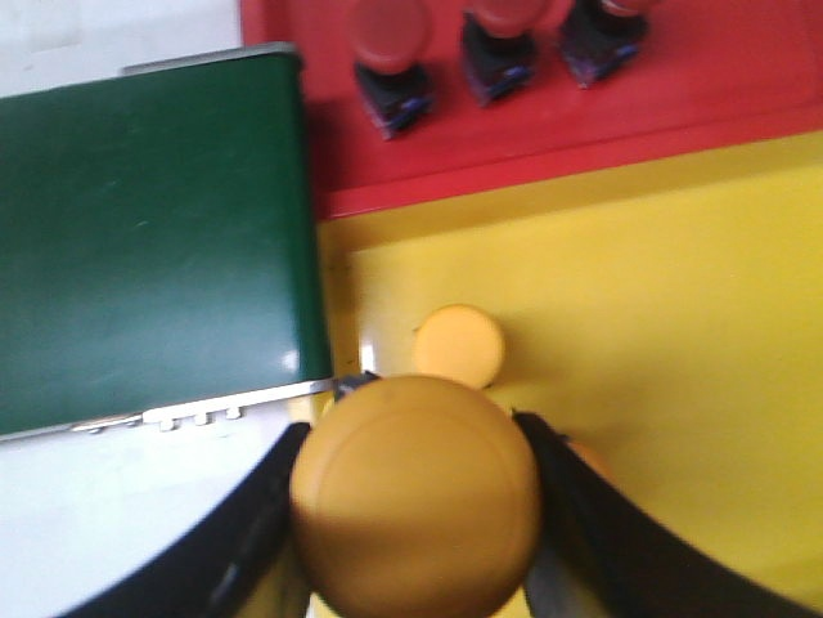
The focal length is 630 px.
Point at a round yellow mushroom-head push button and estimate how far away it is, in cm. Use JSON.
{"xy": [416, 495], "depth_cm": 8.8}
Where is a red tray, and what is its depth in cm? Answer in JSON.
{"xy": [727, 71], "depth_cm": 35.8}
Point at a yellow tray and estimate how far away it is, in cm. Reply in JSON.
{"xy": [652, 290], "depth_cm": 34.1}
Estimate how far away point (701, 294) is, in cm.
34.0
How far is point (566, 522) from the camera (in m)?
0.082
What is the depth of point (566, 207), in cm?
34.4
